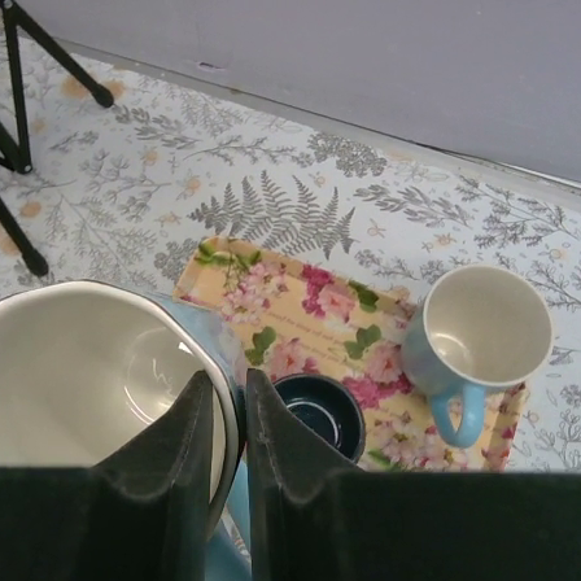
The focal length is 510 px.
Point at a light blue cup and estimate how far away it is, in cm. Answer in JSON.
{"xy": [481, 333], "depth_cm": 38.5}
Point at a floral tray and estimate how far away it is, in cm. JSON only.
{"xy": [302, 318], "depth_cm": 44.3}
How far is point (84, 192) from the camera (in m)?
0.52
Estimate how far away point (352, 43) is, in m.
0.45
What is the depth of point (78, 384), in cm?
17.1
